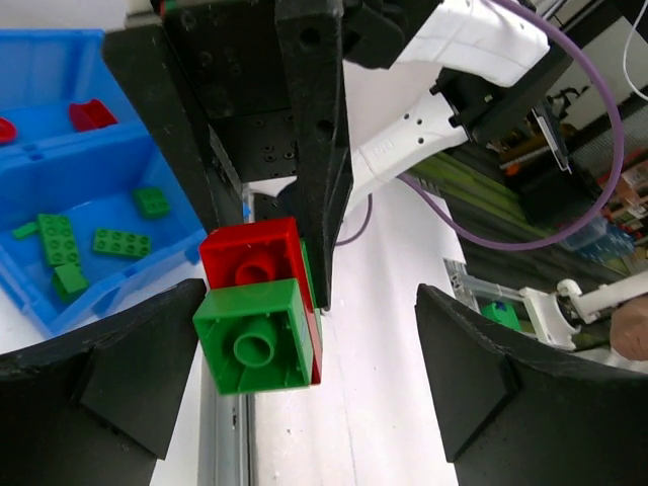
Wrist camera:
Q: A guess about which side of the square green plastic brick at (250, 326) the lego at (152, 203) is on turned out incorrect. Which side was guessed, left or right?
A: Right
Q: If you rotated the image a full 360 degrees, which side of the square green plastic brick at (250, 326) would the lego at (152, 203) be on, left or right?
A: Left
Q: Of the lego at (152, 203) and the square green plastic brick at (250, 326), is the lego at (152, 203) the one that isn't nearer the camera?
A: Yes
